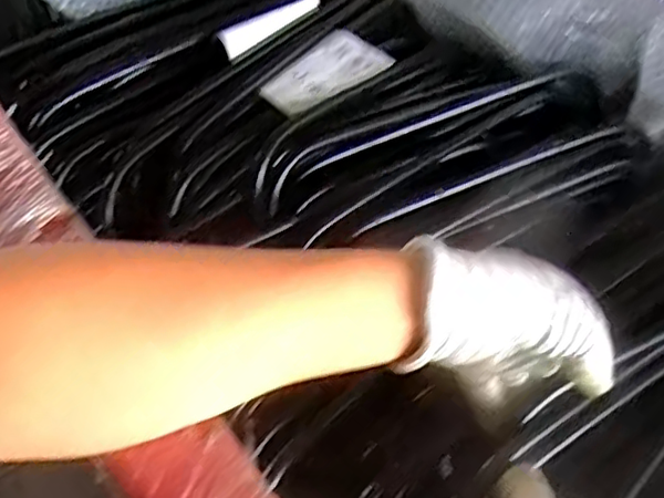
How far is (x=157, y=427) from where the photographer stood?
9.65 inches

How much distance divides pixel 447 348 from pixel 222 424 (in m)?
0.101

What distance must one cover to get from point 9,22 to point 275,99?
0.960ft

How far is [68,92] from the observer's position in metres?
0.516

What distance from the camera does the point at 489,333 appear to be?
29.4 cm

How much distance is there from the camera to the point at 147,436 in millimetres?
244

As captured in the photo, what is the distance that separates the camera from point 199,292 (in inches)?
9.96

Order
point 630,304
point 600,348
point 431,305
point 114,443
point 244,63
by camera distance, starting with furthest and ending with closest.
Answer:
point 244,63 → point 630,304 → point 600,348 → point 431,305 → point 114,443

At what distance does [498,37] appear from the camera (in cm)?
59.6

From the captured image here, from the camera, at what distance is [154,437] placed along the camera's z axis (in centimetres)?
24.5

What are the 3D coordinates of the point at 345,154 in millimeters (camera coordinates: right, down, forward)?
(11, -76, 541)

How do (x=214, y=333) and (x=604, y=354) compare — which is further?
(x=604, y=354)

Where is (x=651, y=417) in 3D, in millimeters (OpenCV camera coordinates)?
(267, 141, 565)

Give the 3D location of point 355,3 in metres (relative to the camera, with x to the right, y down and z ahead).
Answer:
(0.022, -0.223, 0.615)

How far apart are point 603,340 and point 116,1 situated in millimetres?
553

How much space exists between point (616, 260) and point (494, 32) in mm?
232

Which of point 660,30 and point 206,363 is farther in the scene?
point 660,30

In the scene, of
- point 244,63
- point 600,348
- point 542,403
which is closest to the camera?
point 600,348

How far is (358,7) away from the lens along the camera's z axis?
0.613 metres

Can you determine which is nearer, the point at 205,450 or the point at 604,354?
the point at 205,450

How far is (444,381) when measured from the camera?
37.0cm

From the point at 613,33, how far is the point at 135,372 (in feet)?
1.677

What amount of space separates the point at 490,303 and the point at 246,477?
122 millimetres
